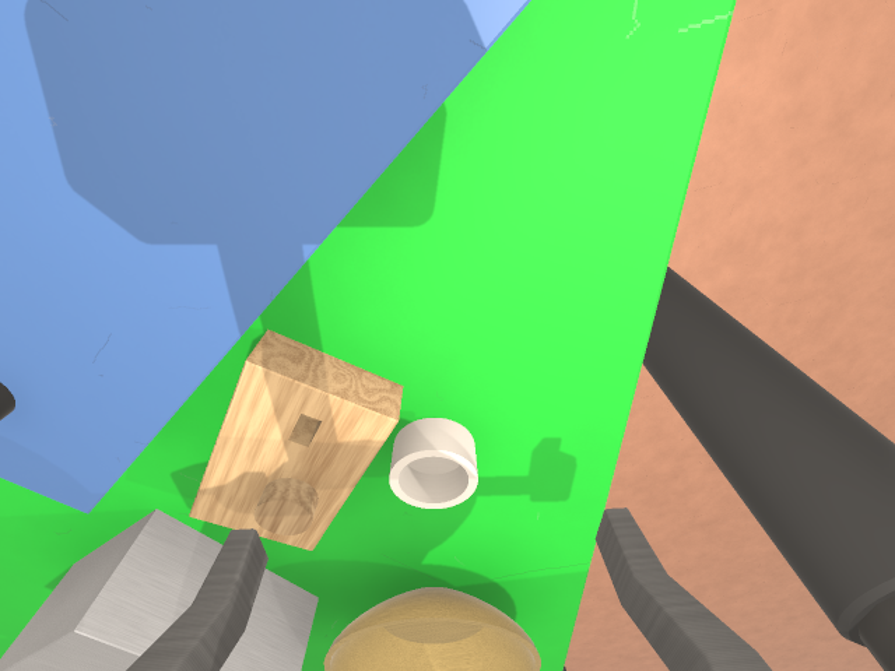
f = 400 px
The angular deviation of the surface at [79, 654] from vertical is 90 deg.
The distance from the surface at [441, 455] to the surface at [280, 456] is 5 centimeters.
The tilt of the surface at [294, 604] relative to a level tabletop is 90 deg.
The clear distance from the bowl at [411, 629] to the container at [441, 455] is 6 centimeters.
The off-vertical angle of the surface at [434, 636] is 90 deg.
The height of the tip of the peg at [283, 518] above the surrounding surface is 1 centimeter.
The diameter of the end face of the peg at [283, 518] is 2 centimeters.
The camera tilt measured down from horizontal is 59 deg.
